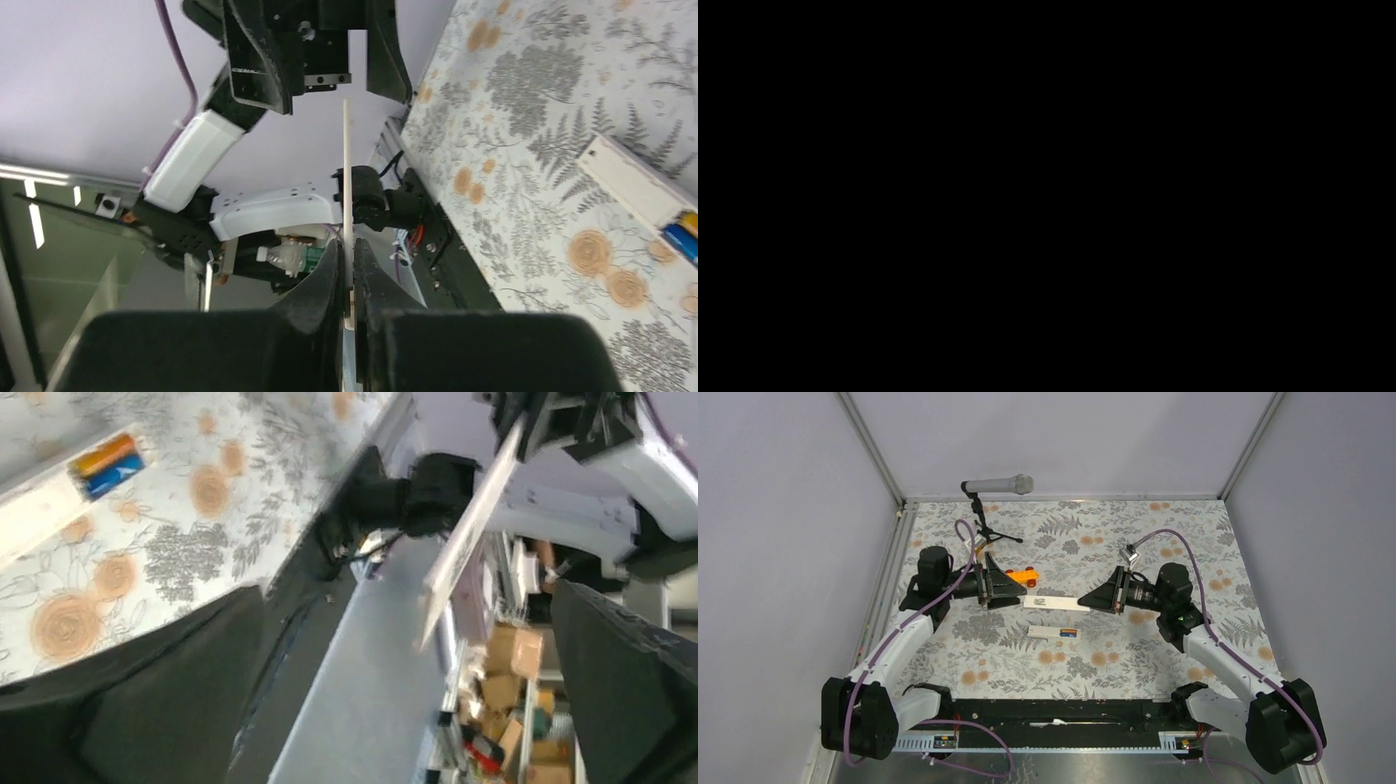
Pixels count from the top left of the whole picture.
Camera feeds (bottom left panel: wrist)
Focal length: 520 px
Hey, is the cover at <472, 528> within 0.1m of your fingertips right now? Yes.
